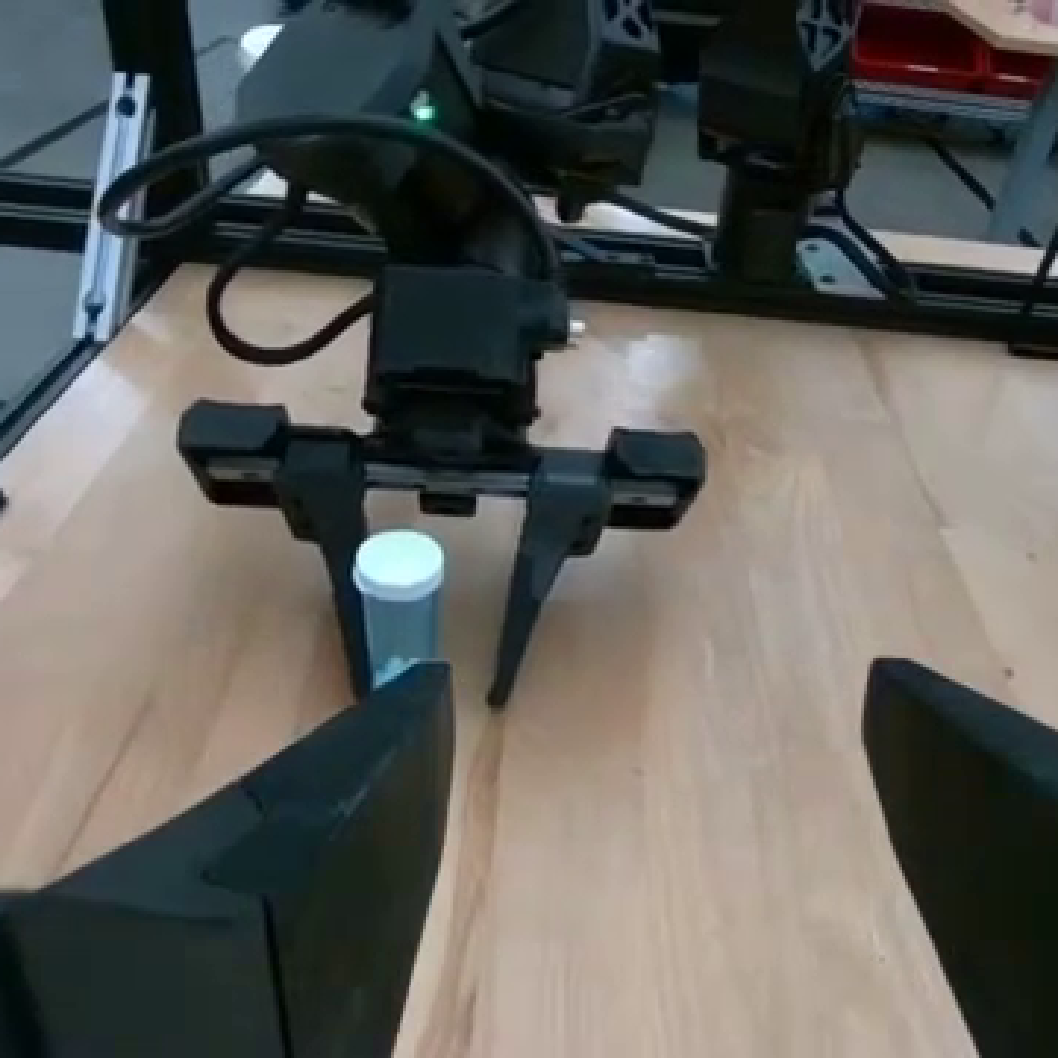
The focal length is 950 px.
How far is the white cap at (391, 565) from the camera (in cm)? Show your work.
Actual size ≈ 2.5 cm
Edges: (357, 565), (442, 565)
Size in the image = 442 − 357 = 85 px
Depth = focal length × actual size / size in the image = 950 × 2.5 / 85 = 27.9 cm
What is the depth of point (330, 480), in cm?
31.9
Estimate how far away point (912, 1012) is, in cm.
25.5
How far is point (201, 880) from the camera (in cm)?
5.9
